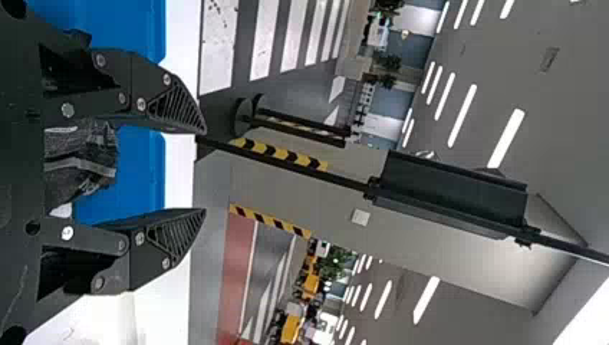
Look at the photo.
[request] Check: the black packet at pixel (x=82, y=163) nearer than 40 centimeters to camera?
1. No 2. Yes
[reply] 2. Yes
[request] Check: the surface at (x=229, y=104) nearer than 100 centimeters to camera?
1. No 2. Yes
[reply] 1. No
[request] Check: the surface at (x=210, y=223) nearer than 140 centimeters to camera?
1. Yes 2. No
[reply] 2. No
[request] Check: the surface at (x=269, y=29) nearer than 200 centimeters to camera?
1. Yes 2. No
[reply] 2. No
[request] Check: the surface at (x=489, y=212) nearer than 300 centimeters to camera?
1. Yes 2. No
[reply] 1. Yes
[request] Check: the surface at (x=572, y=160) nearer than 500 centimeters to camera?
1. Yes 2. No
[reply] 1. Yes
